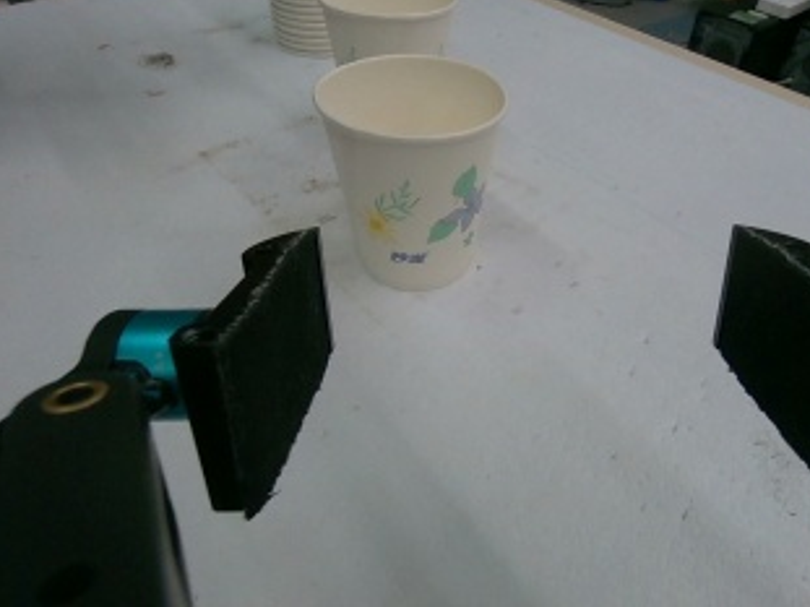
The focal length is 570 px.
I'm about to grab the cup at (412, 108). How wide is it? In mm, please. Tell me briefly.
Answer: The width across the cup at (412, 108) works out to 61 mm.
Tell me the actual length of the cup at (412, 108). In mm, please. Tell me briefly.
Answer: In the real world, the longest dimension of the cup at (412, 108) is about 96 mm.
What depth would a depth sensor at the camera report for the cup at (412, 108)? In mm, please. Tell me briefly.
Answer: The z-distance from the camera to the cup at (412, 108) is 245 mm.
